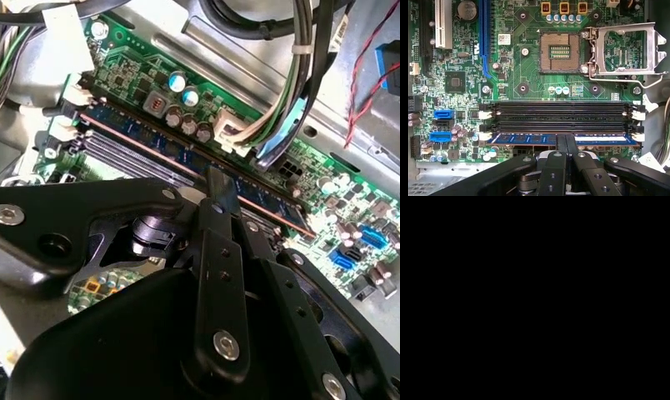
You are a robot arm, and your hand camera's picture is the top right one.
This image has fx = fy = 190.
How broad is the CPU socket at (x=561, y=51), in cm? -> Roughly 4.0 centimeters.
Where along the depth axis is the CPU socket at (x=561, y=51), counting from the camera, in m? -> 0.198 meters from the camera.
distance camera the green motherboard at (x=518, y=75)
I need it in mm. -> I'd estimate 201 millimeters.
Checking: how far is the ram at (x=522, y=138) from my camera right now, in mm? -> The camera is 185 millimeters from the ram at (x=522, y=138).
